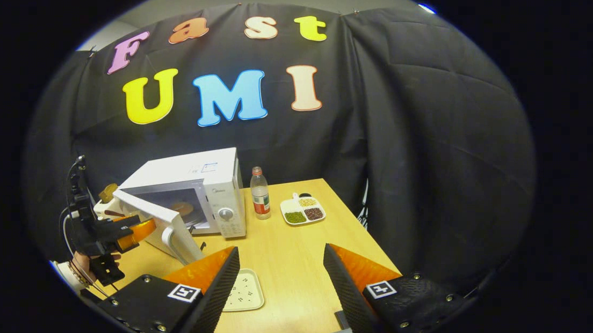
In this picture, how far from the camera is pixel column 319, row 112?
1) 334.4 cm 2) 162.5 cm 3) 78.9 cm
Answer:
3
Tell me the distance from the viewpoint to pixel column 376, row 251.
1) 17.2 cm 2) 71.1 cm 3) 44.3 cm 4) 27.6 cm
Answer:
3
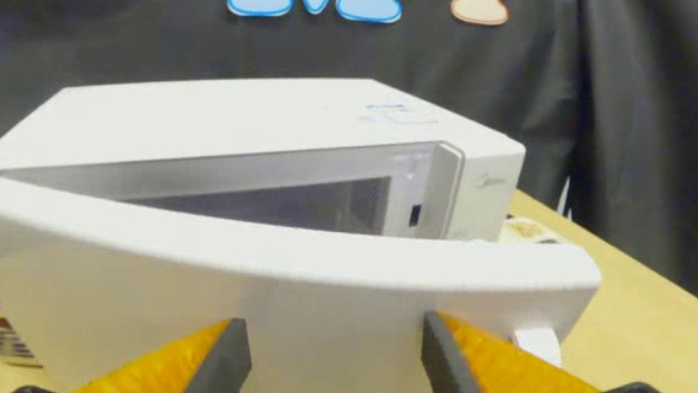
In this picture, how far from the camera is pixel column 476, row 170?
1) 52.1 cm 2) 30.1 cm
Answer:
2
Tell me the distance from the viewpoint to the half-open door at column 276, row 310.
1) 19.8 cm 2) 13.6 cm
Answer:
2
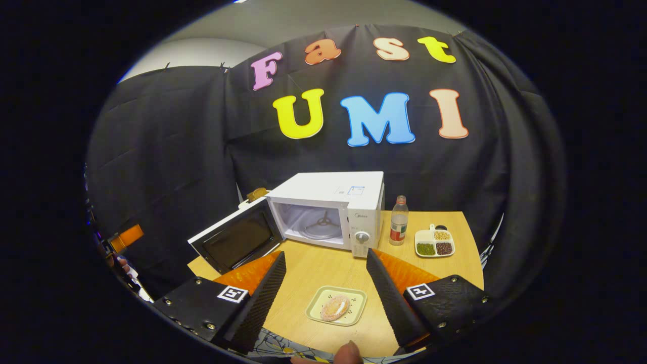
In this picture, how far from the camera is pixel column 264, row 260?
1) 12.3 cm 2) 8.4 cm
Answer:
1
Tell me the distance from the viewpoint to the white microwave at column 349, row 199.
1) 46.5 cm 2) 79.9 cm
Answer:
1
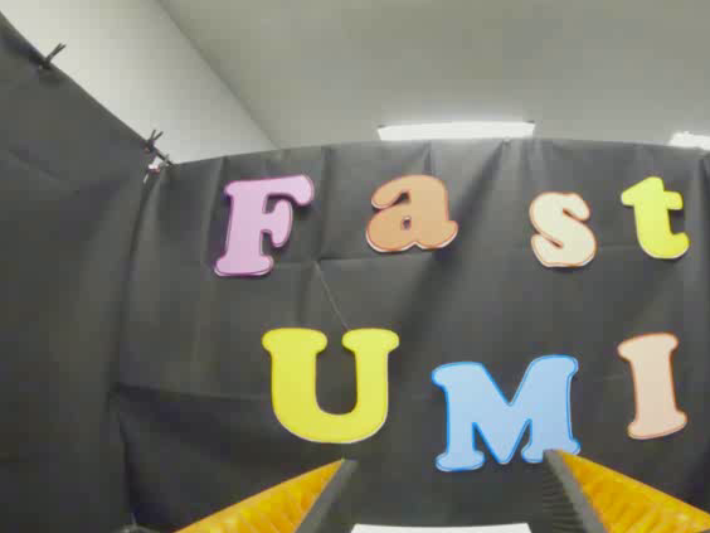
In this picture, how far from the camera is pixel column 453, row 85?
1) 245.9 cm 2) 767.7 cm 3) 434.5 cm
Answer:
1
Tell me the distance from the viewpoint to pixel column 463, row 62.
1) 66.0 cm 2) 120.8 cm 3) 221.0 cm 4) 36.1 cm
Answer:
3
